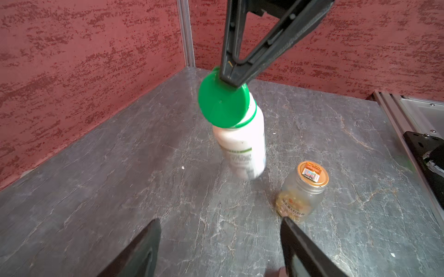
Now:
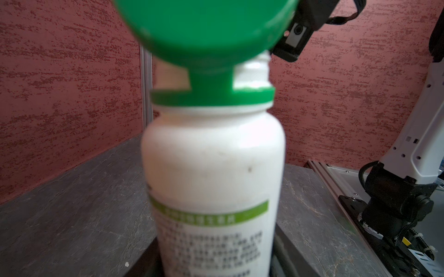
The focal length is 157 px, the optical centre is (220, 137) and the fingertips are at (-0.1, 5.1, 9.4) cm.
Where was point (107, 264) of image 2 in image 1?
[170, 165]
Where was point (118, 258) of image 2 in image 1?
[176, 163]
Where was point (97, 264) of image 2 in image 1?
[163, 165]
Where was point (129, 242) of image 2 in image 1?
[183, 154]
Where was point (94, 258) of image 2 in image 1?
[161, 161]
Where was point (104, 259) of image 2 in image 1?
[167, 162]
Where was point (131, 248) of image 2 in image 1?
[185, 158]
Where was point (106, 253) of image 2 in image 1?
[168, 159]
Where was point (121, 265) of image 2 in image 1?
[179, 167]
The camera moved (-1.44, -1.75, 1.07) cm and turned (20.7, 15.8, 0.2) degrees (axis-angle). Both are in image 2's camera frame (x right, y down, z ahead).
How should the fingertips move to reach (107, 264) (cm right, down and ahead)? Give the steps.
Match in image 1: (170, 165)
Lens distortion: small, but non-square pixels can throw off triangulation
Depth by eye ≈ 23.5 cm
Right of the camera ≈ -17.0 cm
Down from the camera ≈ 17.9 cm
From the fingertips = (right, down, depth) - fingertips = (-17.0, 17.9, 23.5) - (-0.1, 5.1, 9.4) = (-16.9, 12.8, 14.1) cm
Between the fingers? no
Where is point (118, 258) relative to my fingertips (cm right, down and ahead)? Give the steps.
Match in image 1: (176, 163)
Lens distortion: small, but non-square pixels can throw off triangulation
Depth by eye ≈ 24.3 cm
Right of the camera ≈ -15.9 cm
Down from the camera ≈ 17.7 cm
From the fingertips = (right, down, depth) - fingertips = (-15.9, 17.7, 24.3) - (-0.1, 5.1, 9.4) = (-15.8, 12.6, 14.9) cm
Between the fingers? no
